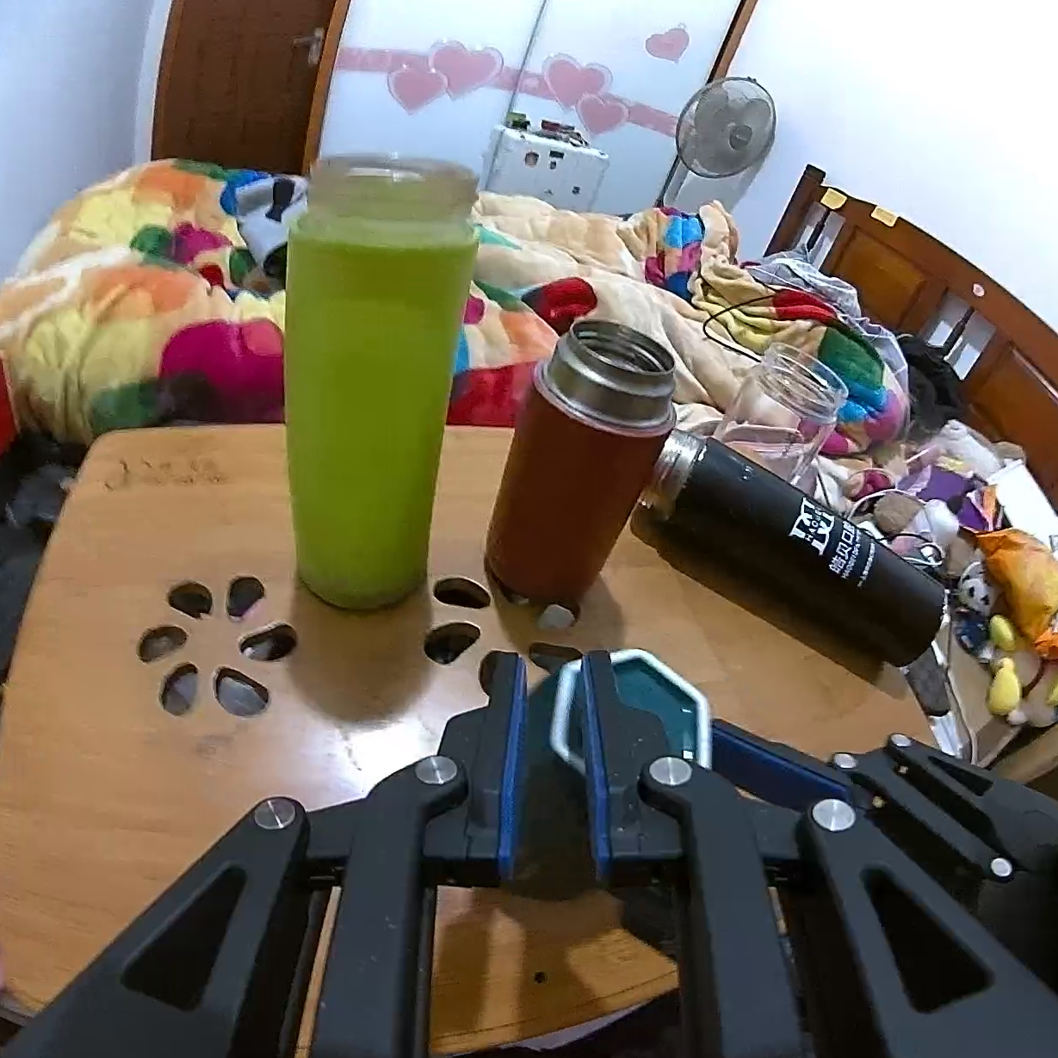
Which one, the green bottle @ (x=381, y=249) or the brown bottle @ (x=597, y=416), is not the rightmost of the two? the green bottle
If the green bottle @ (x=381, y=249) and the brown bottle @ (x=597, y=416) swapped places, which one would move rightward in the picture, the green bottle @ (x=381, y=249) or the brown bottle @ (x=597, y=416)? the green bottle
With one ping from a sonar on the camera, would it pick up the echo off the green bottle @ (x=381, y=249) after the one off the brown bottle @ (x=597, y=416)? no
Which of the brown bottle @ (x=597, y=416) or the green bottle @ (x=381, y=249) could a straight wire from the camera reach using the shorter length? the green bottle
